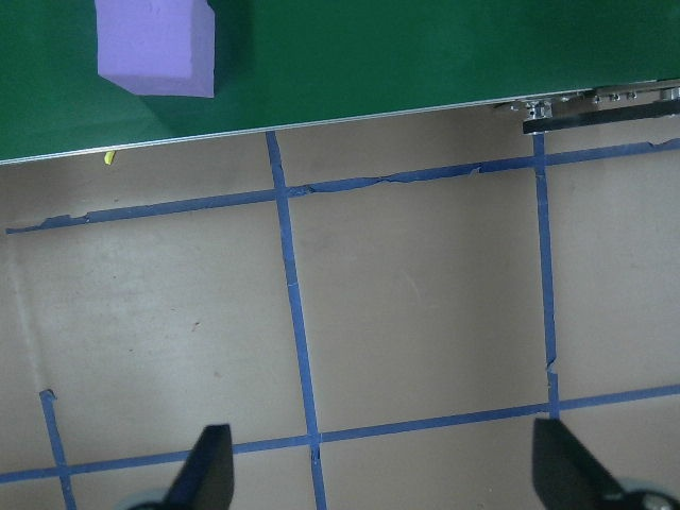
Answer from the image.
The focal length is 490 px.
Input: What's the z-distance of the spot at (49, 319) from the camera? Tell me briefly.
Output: About 45.6 cm from the camera.
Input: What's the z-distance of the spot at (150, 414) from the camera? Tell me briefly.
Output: About 47.3 cm from the camera.
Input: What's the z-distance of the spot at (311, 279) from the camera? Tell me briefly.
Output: About 46.0 cm from the camera.
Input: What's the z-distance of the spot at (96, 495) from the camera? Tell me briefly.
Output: About 48.3 cm from the camera.
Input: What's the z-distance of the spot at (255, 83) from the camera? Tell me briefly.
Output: About 36.0 cm from the camera.
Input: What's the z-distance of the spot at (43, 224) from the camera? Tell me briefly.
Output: About 44.4 cm from the camera.
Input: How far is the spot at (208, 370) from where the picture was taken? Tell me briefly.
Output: About 46.9 cm from the camera.
